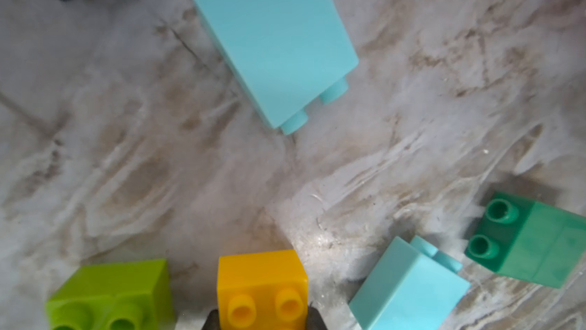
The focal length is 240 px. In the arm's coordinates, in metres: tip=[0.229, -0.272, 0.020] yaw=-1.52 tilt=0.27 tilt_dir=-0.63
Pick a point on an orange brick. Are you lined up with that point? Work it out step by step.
Orange brick: at (262, 308)
Spot straight below the gripper: (265, 321)
Error right in the image ≈ -0.002 m
Error up in the image ≈ 0.013 m
Image right, in the arm's axes = (cos(yaw), sin(yaw)) = (cos(-1.52), sin(-1.52)) = (0.051, -0.999)
Image up, in the arm's axes = (-sin(yaw), cos(yaw)) = (0.999, 0.051)
Move = error right × image right + error up × image up = -0.002 × (0.051, -0.999) + 0.013 × (0.999, 0.051) = (0.013, 0.003) m
New position = tip + move = (0.229, -0.272) + (0.013, 0.003) = (0.242, -0.269) m
Length of the move = √(0.013² + 0.003²) = 0.013 m
Lined up (within 0.02 m)? 0.013 < 0.02, so yes
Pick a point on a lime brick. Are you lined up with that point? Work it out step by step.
Lime brick: at (109, 322)
Spot straight below the gripper: (265, 321)
Error right in the image ≈ -0.049 m
Error up in the image ≈ 0.019 m
Image right, in the arm's axes = (cos(yaw), sin(yaw)) = (cos(-1.52), sin(-1.52)) = (0.051, -0.999)
Image up, in the arm's axes = (-sin(yaw), cos(yaw)) = (0.999, 0.051)
Move = error right × image right + error up × image up = -0.049 × (0.051, -0.999) + 0.019 × (0.999, 0.051) = (0.016, 0.050) m
New position = tip + move = (0.229, -0.272) + (0.016, 0.050) = (0.245, -0.222) m
Length of the move = √(0.016² + 0.050²) = 0.052 m
Lined up (within 0.02 m)? 0.052 ≥ 0.02, so no
